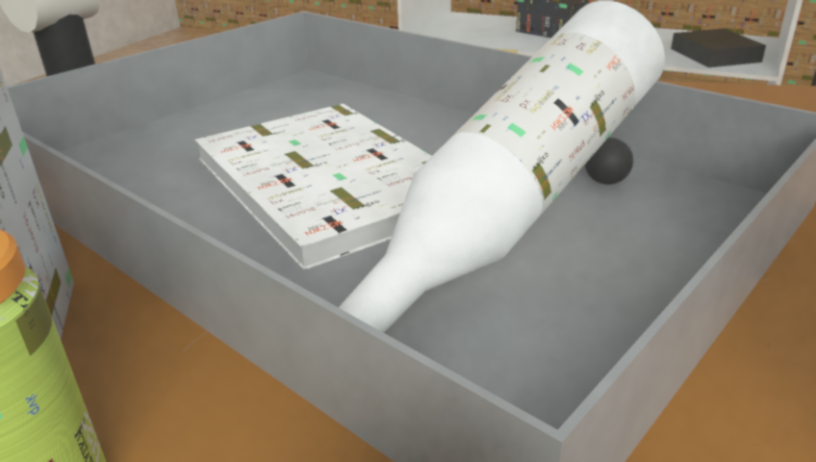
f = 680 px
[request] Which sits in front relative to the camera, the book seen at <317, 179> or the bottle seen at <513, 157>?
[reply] the bottle
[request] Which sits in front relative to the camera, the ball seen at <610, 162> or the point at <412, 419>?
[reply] the point at <412, 419>
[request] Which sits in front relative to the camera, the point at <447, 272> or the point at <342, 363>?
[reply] the point at <342, 363>
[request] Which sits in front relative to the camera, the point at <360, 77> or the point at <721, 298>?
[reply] the point at <721, 298>
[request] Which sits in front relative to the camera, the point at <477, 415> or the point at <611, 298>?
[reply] the point at <477, 415>
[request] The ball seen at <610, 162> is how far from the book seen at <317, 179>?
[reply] about 9.4in
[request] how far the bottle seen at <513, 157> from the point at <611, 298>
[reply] about 4.6in
